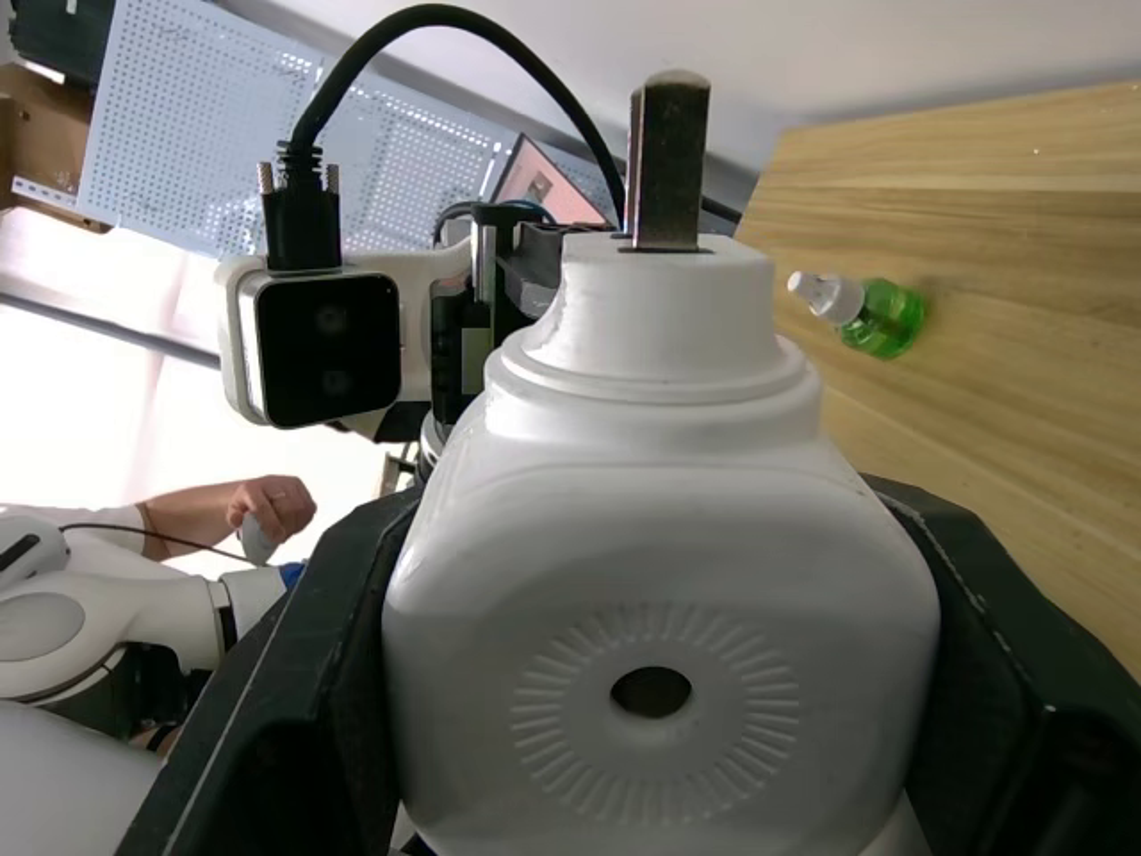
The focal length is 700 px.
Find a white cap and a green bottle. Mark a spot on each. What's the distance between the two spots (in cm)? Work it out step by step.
White cap: at (833, 298), depth ~ 38.3 cm
Green bottle: at (878, 312), depth ~ 38.6 cm
Gap in the image plane ~ 2.7 cm
Depth gap = 38.6 - 38.3 = 0.3 cm
Total distance = sqrt(gap in the image plane**2 + depth gap**2) = sqrt(2.7**2 + 0.3**2) = 2.7 cm
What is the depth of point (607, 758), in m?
0.07
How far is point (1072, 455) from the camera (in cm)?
31.6
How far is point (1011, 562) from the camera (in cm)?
7.1
